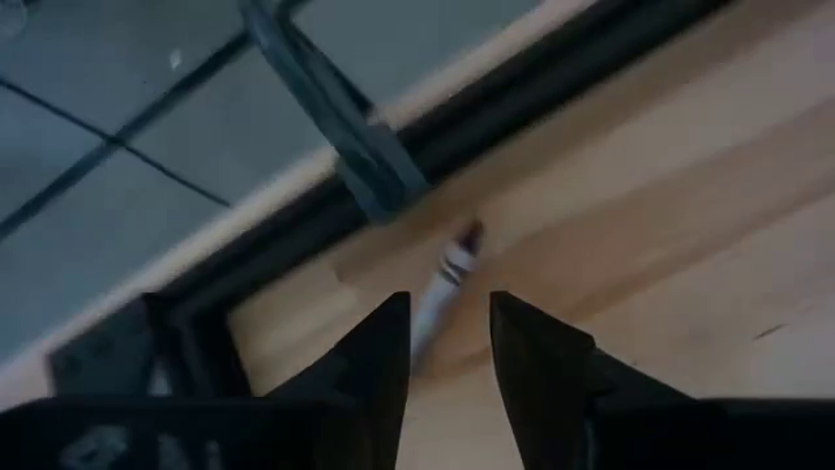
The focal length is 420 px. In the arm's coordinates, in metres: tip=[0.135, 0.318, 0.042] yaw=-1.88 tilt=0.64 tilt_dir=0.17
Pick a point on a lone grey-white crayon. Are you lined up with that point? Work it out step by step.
Lone grey-white crayon: pixel (444, 280)
Spot straight below the gripper: (489, 316)
Offset right in the image ≈ -0.016 m
Offset up in the image ≈ 0.014 m
Image right, in the arm's axes = (cos(yaw), sin(yaw)) = (cos(-1.88), sin(-1.88)) = (-0.304, -0.953)
Image up, in the arm's axes = (-sin(yaw), cos(yaw)) = (0.953, -0.304)
Move = offset right × image right + offset up × image up = -0.016 × (-0.304, -0.953) + 0.014 × (0.953, -0.304) = (0.018, 0.011) m
Target = tip + move = (0.135, 0.318) + (0.018, 0.011) = (0.153, 0.329) m
Length of the move = √(0.018² + 0.011²) = 0.021 m
Lined up (within 0.02 m)? 0.021 ≥ 0.02, so no
